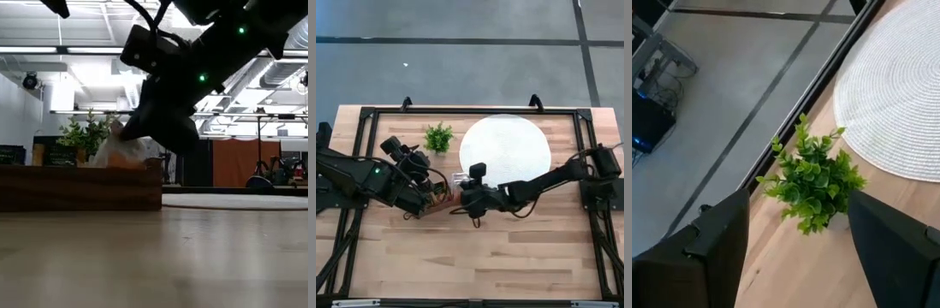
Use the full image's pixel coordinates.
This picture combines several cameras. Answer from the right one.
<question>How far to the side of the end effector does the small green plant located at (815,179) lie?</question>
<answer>1.2 in to the right</answer>
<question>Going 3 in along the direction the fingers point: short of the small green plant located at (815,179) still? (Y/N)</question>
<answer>Y</answer>
